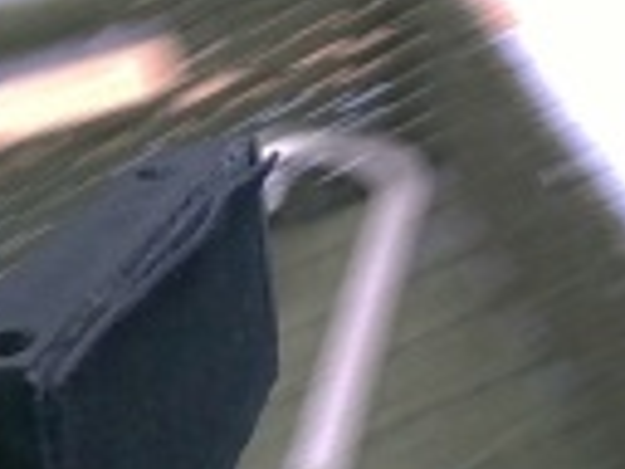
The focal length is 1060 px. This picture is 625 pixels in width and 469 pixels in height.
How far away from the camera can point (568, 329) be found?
30.7 centimetres

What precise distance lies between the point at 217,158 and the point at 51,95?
0.313 meters

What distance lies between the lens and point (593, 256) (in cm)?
26.6

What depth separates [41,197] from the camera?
0.383 m

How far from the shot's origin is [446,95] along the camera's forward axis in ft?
1.179

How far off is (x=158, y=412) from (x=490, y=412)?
270mm

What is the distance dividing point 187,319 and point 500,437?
0.263 m

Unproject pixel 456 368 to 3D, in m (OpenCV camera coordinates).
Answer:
(0.048, 0.044, 0.354)

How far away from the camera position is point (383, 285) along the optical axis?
1.241 ft

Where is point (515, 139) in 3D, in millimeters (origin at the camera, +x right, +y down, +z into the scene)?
(58, -27, 299)

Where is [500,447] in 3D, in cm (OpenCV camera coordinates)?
(5.9, 6.6, 33.2)

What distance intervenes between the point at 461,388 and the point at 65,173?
0.149 meters

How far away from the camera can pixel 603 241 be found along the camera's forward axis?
25.4cm

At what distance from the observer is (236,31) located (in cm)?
36.1

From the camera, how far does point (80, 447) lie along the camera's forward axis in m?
0.072

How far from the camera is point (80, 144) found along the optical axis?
373 mm
